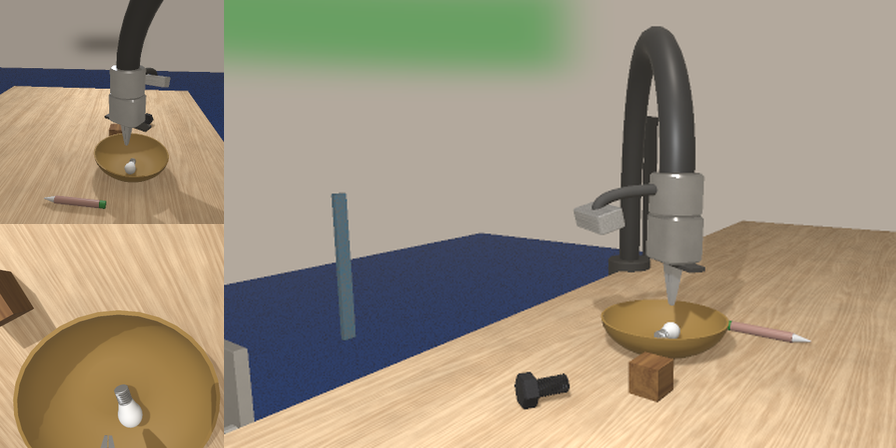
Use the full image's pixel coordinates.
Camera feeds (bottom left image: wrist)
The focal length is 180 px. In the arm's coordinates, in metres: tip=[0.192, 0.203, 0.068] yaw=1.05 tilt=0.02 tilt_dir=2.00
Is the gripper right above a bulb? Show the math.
Bulb: pixel (127, 407)
Going straight down, the gripper lands at: (109, 393)
Error right in the picture ≈ 0.017 m
Error up in the picture ≈ -0.002 m
Picture right, in the arm's axes = (cos(yaw), sin(yaw)) = (cos(1.05), sin(1.05)) = (0.498, 0.867)
Picture up, in the arm's axes = (-sin(yaw), cos(yaw)) = (-0.867, 0.498)
Move = error right × picture right + error up × picture up = 0.017 × (0.498, 0.867) + (-0.002) × (-0.867, 0.498) = (0.010, 0.014) m
New position = tip + move = (0.192, 0.203) + (0.010, 0.014) = (0.202, 0.217) m
Length of the move = √(0.010² + 0.014²) = 0.017 m
Lined up (within 0.02 m)? 0.017 < 0.02, so yes
